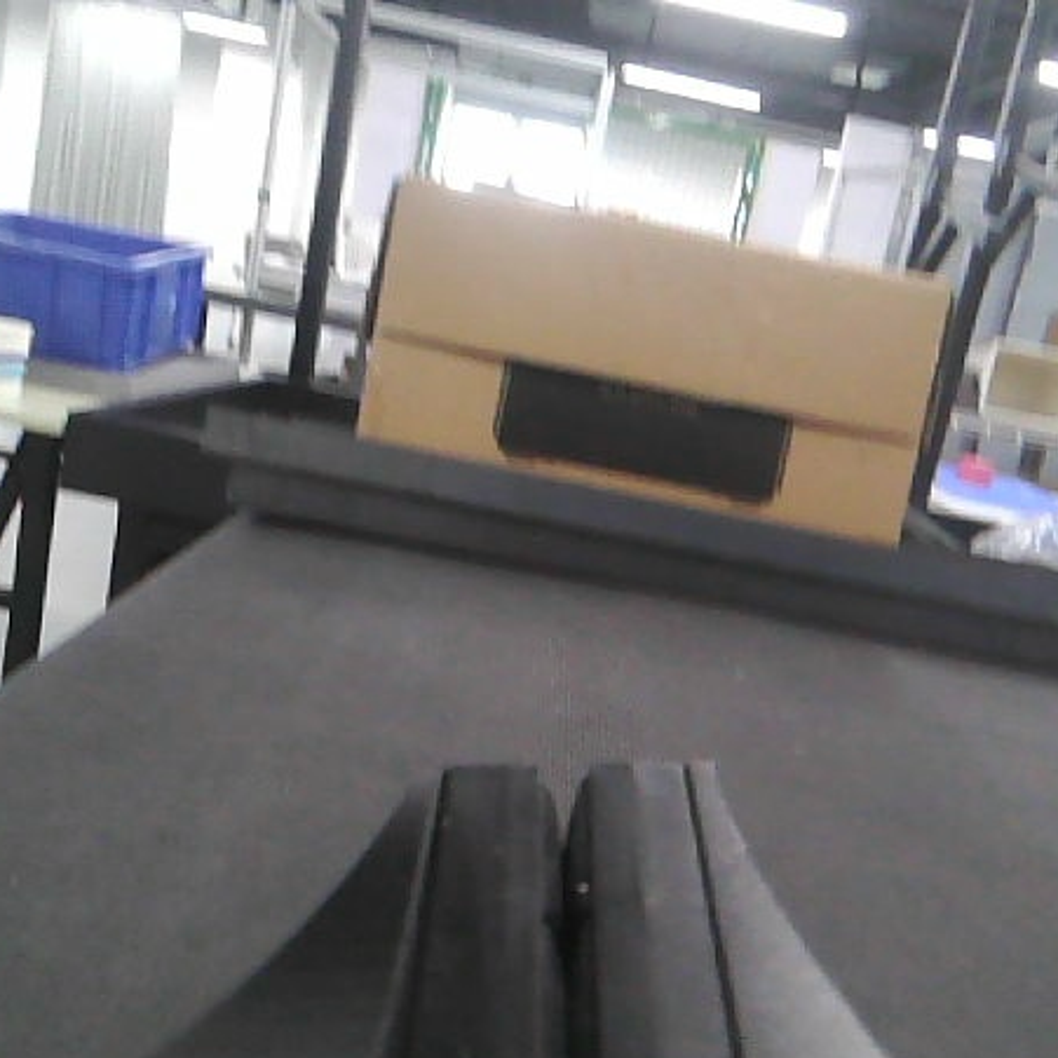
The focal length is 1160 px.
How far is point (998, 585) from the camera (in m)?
0.94
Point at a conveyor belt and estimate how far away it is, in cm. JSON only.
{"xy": [1052, 880], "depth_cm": 56.4}
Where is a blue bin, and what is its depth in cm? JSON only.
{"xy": [113, 299], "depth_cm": 138.9}
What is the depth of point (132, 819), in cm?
46.8
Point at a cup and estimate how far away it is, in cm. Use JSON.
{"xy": [3, 338], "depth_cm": 131.5}
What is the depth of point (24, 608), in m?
1.32
